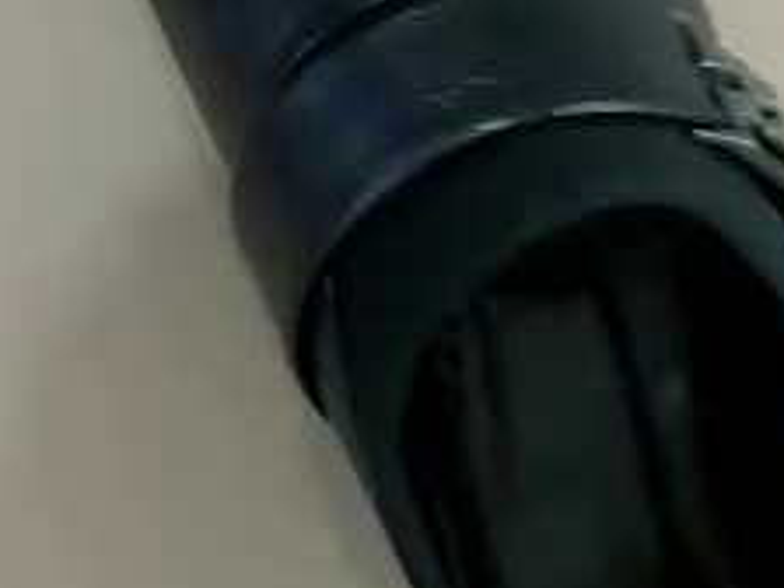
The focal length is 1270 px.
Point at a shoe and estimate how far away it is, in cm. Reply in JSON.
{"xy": [439, 131], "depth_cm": 14.1}
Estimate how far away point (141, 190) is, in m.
0.227
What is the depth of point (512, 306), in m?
0.167
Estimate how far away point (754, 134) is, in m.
0.155
